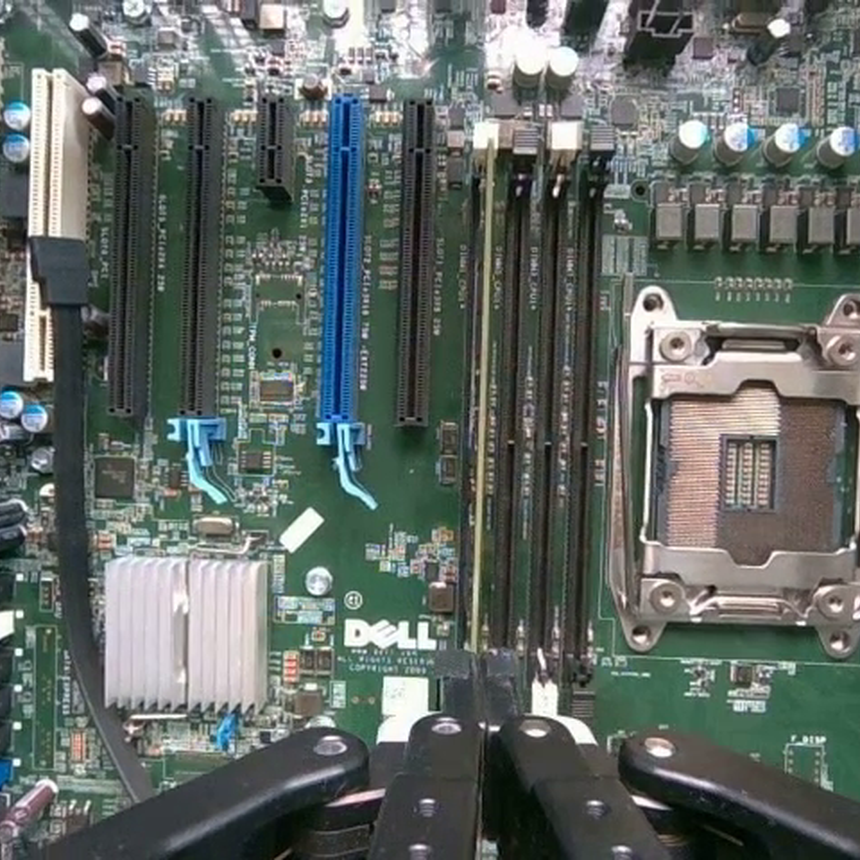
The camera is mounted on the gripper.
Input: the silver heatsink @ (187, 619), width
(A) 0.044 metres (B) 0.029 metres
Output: A
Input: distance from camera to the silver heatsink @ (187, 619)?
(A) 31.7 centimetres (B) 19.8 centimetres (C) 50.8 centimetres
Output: B
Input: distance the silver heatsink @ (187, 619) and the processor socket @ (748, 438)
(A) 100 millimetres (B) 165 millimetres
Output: B
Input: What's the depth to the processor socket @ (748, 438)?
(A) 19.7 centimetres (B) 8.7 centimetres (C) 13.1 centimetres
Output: A
